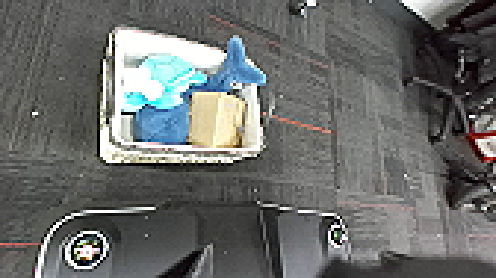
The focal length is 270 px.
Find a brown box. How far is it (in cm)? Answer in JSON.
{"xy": [217, 107], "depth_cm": 64.9}
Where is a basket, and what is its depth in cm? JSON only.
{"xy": [134, 42], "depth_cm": 64.2}
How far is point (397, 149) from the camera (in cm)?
145.6
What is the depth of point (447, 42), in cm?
201.9
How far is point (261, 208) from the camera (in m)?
0.640
